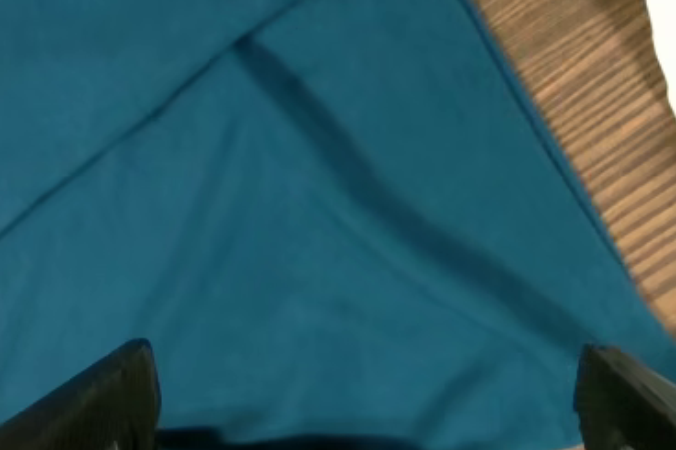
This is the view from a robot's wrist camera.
**Question:** How much further along its pointing direction must the tool tip go to reach the level of the cloth at (191,146)?
**Answer:** 202 millimeters

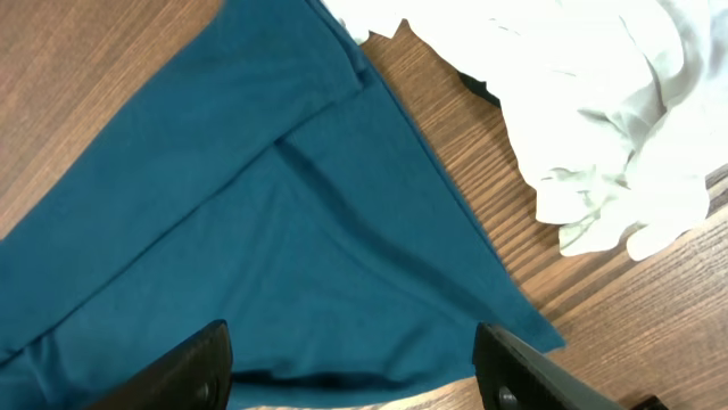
**Question:** How much further along its pointing direction must the tool tip go to reach the level of the cloth at (256,206)?
**Answer:** 219 millimeters

